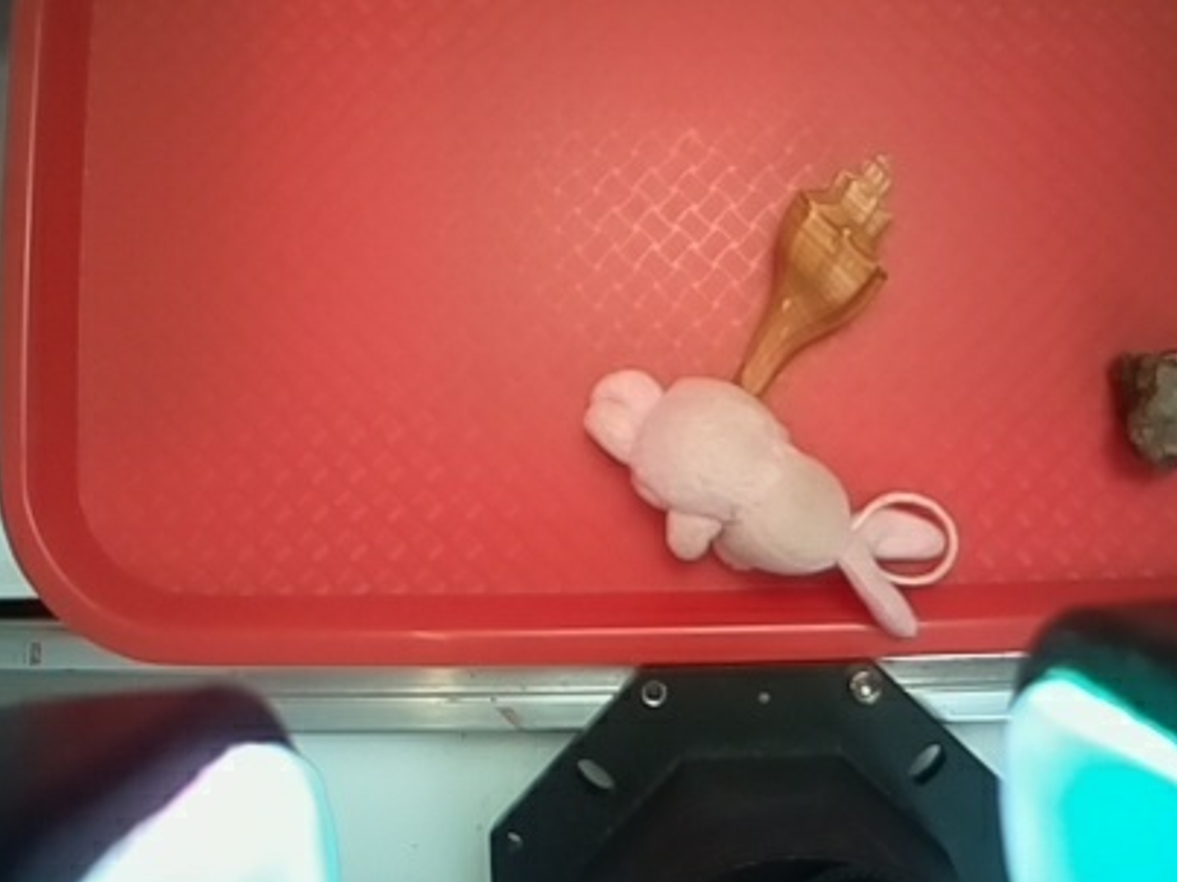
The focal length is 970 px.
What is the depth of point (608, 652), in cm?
26.7
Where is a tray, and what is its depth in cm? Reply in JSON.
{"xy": [68, 220], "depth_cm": 28.1}
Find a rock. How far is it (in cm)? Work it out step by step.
Location: (1175, 404)
Endpoints: (1172, 351), (1172, 471)
Size in pixels = 471 − 351 = 120 px
True size ≈ 3.3 cm
Depth = focal length × true size ÷ size in pixels = 970 × 3.3 ÷ 120 = 26.7 cm
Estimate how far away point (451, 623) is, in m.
0.268
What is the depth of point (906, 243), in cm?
28.9
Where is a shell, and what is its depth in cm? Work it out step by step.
Location: (825, 273)
Endpoints: (774, 263), (875, 293)
Size in pixels = √((875 − 774)² + (293 − 263)²) = 105 px
True size ≈ 2.9 cm
Depth = focal length × true size ÷ size in pixels = 970 × 2.9 ÷ 105 = 26.8 cm
